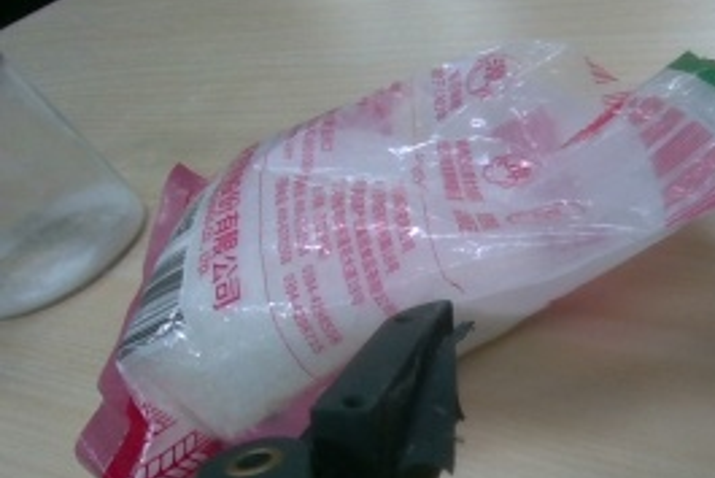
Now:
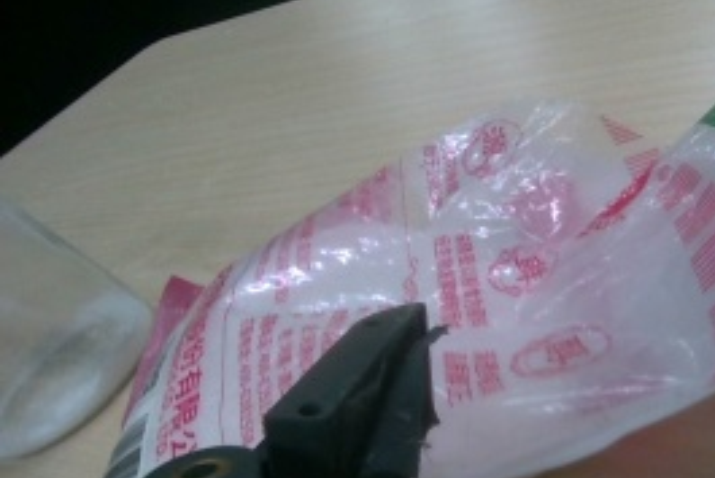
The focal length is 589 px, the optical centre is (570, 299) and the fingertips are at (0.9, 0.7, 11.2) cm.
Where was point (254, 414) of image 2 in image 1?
[293, 243]
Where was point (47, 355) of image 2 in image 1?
[28, 235]
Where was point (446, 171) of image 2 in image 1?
[451, 90]
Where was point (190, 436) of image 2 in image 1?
[231, 259]
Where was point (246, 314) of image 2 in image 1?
[280, 174]
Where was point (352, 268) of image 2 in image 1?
[367, 156]
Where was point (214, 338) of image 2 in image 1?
[250, 191]
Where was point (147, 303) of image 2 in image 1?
[138, 194]
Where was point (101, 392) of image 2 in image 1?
[95, 264]
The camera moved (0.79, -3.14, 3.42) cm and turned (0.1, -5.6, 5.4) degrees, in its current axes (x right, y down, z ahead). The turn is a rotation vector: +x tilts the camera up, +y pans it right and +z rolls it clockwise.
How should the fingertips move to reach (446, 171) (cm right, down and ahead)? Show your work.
In image 1: (451, 90)
Lens distortion: small
Without the rotation = (451, 90) rotated by (-0.1, 5.6, -5.4) degrees = (491, 104)
Parallax in y = 104 - 171 = -67 px
Pixels from centre = 104 - 299 = -195 px
Depth = (focal length × move down - pixels from centre × move ahead) / parallax = (589 × (-3.14) - (-195) × 3.42) / (-67) = (-1849.46 - (-666.9)) / (-67) = -1182.56 / (-67) = 17.7 cm
Right of the camera = (x - centre x) × depth / focal length = (446 - 570) × 17.7 / 589 = -3.7 cm
Down from the camera = (y - centre y) × depth / focal length = (171 - 299) × 17.7 / 589 = -3.8 cm
Offset = (right, down, depth) - fingertips = (-3.7, -3.8, 17.7) - (0.9, 0.7, 11.2) = (-4.6, -4.5, 6.5) cm
Between the fingers? no
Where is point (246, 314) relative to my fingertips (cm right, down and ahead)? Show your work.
In image 1: (280, 174)
Lens distortion: small
Without the rotation = (280, 174) rotated by (-0.1, 5.6, -5.4) degrees = (339, 204)
Parallax in y = 204 - 314 = -110 px
Pixels from centre = 204 - 299 = -95 px
Depth = (focal length × move down - pixels from centre × move ahead) / parallax = (589 × (-3.14) - (-95) × 3.42) / (-110) = (-1849.46 - (-324.9)) / (-110) = -1524.56 / (-110) = 13.9 cm
Right of the camera = (x - centre x) × depth / focal length = (246 - 570) × 13.9 / 589 = -7.6 cm
Down from the camera = (y - centre y) × depth / focal length = (314 - 299) × 13.9 / 589 = 0.4 cm
Offset = (right, down, depth) - fingertips = (-7.6, 0.4, 13.9) - (0.9, 0.7, 11.2) = (-8.5, -0.3, 2.7) cm
Between the fingers? no
